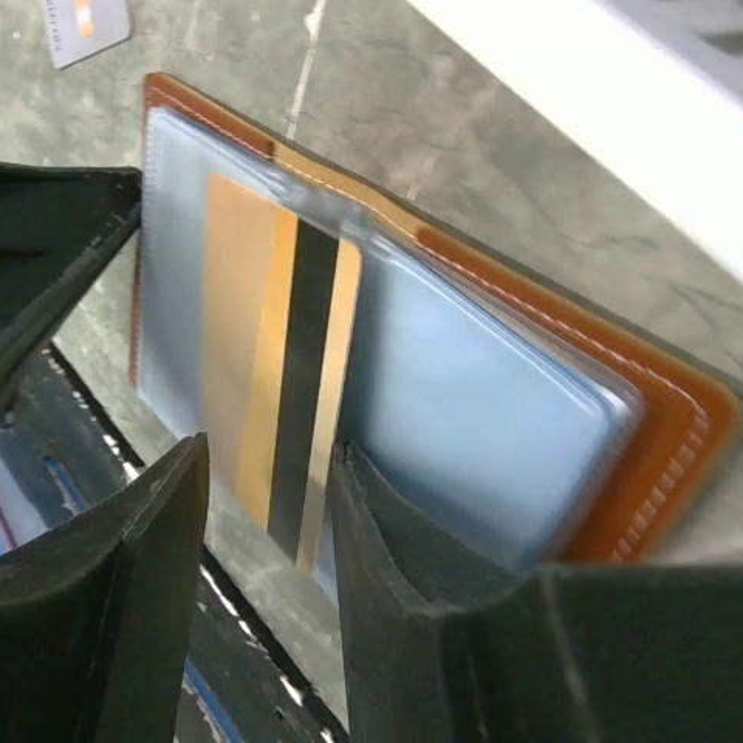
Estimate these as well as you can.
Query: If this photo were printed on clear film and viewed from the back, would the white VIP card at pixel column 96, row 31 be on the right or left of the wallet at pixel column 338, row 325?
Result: right
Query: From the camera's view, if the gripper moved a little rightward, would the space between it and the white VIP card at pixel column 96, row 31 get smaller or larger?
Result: larger
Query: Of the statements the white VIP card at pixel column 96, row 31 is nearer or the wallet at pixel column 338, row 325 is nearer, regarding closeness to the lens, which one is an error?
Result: the white VIP card is nearer
